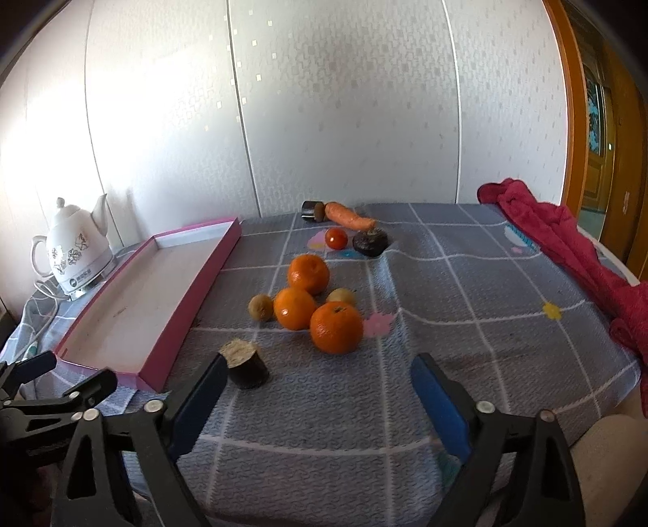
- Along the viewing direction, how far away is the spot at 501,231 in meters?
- roughly 0.316 m
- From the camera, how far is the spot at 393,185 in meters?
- roughly 0.421 m
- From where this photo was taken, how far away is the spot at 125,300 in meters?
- roughly 0.274 m
